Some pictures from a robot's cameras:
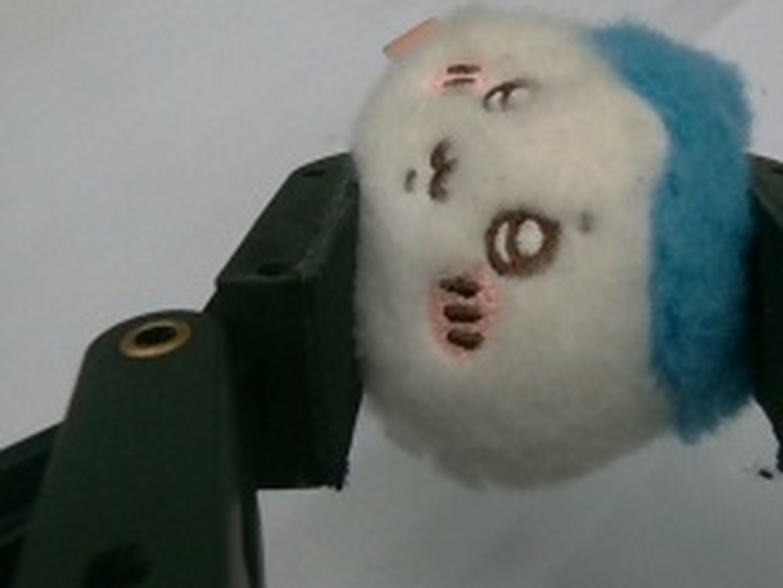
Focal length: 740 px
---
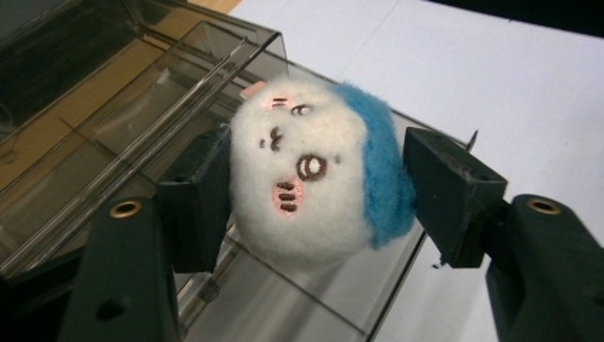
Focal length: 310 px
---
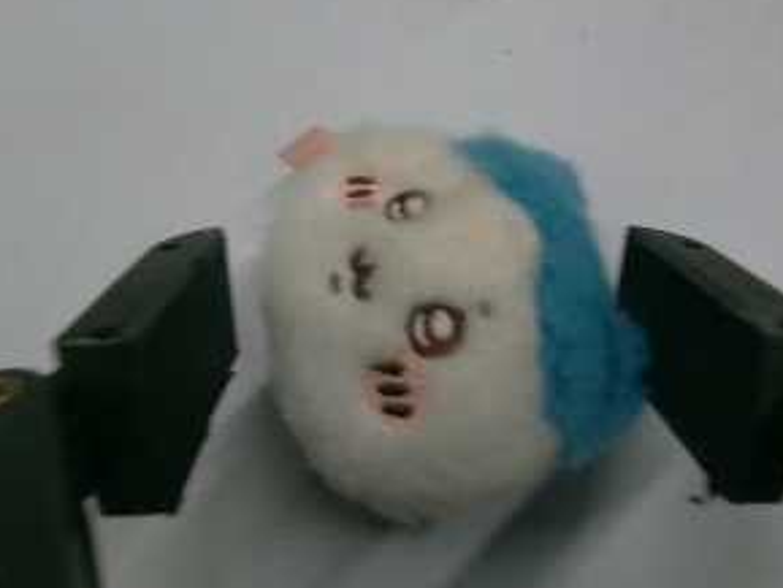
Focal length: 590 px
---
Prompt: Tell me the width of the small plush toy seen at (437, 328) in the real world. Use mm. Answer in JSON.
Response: {"answer_mm": 51}

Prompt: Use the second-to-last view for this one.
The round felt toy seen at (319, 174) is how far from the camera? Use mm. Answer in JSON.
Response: {"answer_mm": 90}

